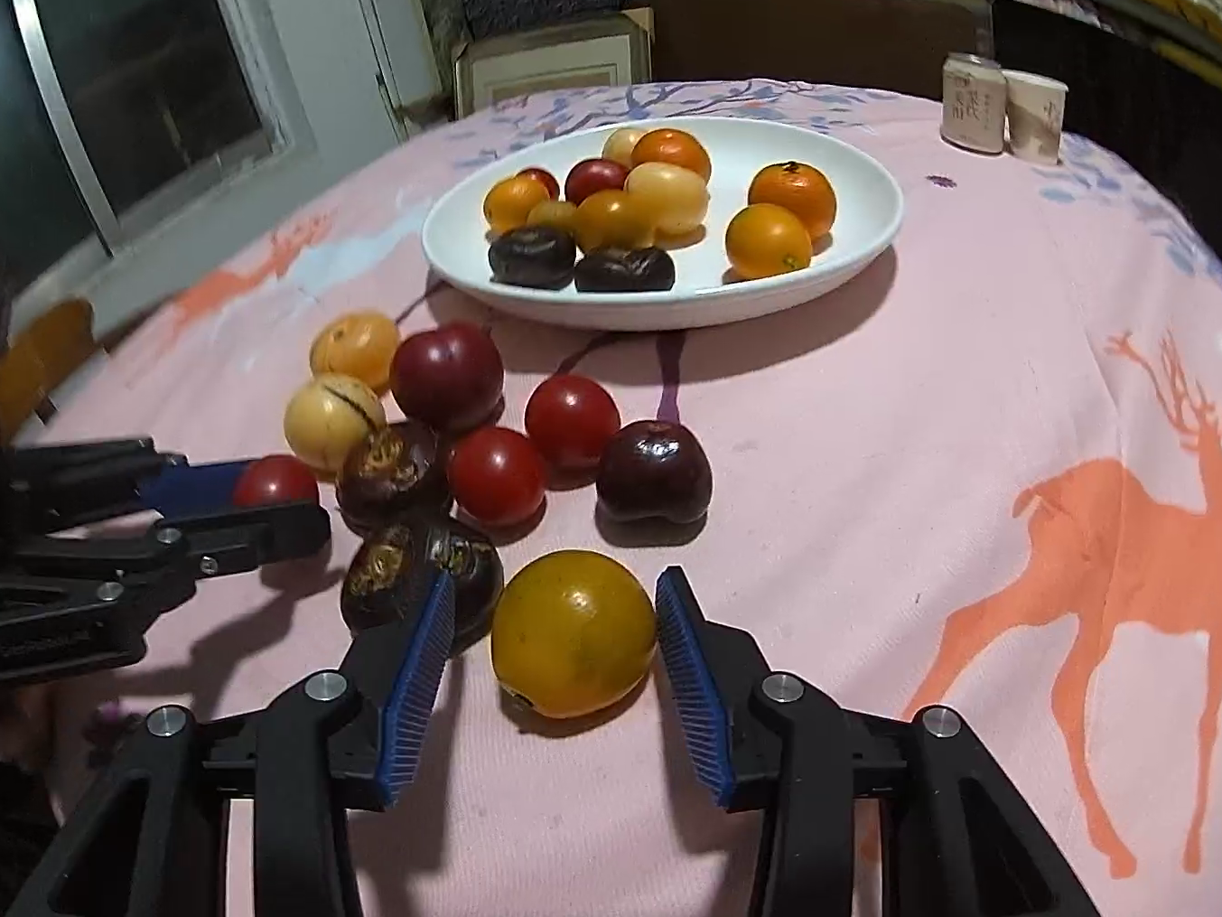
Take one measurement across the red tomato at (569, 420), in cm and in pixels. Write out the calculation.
Actual size ≈ 2.8 cm
Edge pixels: (546, 458), (594, 382)
Apparent size = √((594 − 546)² + (458 − 382)²) = 90 px
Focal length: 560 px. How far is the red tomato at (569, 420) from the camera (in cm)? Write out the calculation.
Distance = focal length × actual size ÷ apparent size = 560 × 2.8 ÷ 90 = 17.4 cm
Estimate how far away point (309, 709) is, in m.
0.070
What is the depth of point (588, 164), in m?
0.274
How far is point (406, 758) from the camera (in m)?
0.074
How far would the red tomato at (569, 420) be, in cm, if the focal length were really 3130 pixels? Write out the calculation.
Distance = focal length × actual size ÷ apparent size = 3130 × 2.8 ÷ 90 = 97.4 cm
